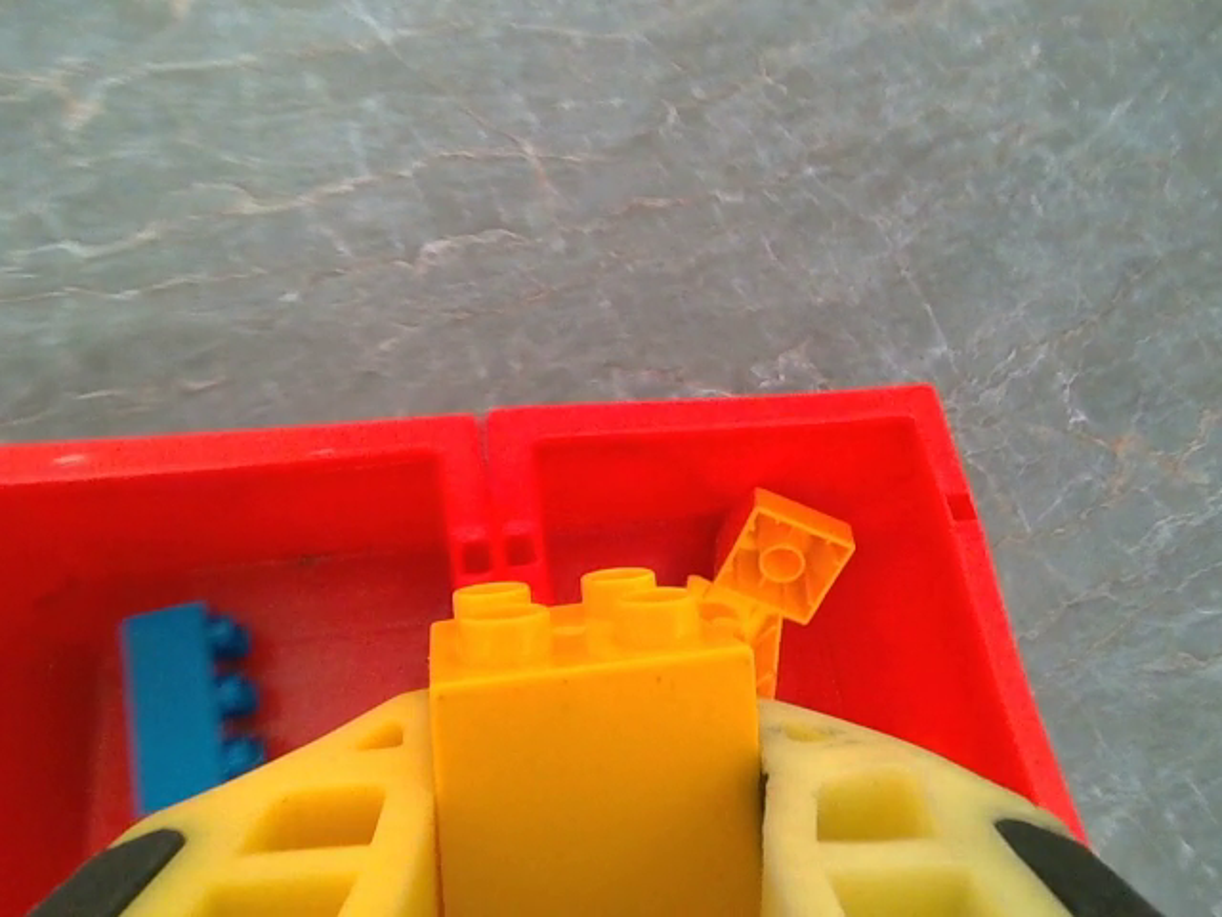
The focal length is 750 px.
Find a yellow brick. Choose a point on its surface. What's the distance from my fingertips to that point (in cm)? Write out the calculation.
Where the fingertips would meet: pixel (611, 738), depth: about 9.4 cm
Yellow brick: pixel (596, 725), depth: about 7.0 cm
Forward = object depth - fingertip depth = 7.0 - 9.4 = -2.4 cm
Right of the fingertips: about -0.2 cm
Down from the fingertips: about -1.0 cm
Straight-line distance = sqrt(forward^2 + right^2 + down^2) = sqrt((-2.4)^2 + (-0.2)^2 + (-1.0)^2) = 2.6 cm
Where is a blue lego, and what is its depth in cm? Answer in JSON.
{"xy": [184, 698], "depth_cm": 18.3}
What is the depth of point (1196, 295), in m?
0.338
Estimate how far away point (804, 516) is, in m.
0.218
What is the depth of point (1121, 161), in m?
0.363
